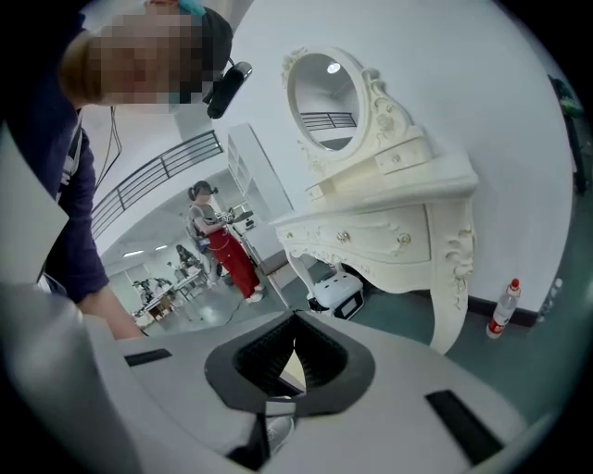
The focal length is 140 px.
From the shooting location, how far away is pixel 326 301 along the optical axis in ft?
2.580

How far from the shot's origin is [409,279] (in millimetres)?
253

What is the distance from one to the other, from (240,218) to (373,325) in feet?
8.872

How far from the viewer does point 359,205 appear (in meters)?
0.255

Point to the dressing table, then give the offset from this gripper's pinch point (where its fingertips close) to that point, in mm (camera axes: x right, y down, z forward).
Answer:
[390, 230], offset (186, -72, 133)

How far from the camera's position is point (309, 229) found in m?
0.565

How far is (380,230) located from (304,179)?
987mm

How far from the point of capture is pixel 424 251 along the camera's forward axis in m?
0.210

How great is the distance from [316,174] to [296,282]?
3.773 ft

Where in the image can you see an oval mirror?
[325,93]

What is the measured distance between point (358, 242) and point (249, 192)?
192.0 centimetres

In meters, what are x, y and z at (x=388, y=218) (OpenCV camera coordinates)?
(0.170, -0.042, 0.231)

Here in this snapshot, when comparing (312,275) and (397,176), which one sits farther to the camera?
(312,275)

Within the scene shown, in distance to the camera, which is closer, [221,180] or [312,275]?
[312,275]

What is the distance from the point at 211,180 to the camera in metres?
2.990

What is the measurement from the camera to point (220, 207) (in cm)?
310.4

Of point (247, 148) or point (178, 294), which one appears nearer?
point (247, 148)

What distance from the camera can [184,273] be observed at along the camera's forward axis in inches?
121.18

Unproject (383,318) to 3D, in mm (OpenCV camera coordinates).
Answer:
(510, 461, 691)
